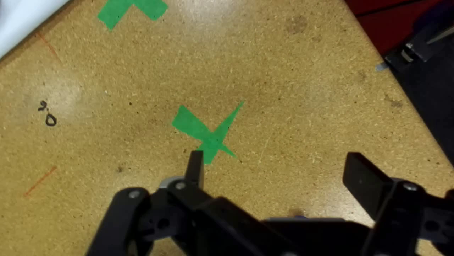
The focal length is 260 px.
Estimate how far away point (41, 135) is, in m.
0.279
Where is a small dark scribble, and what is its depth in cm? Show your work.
Pixel: (396, 103)
Edge pixels: (384, 98), (402, 106)
Span in the image = sqrt((402 - 384)^2 + (106 - 98)^2) = 20 px
Real span ≈ 1.8 cm
Distance from the camera = focal length * real span / span in the image = 260 * 1.8 / 20 = 23.4 cm
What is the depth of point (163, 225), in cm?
11.4
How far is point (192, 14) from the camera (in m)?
0.261
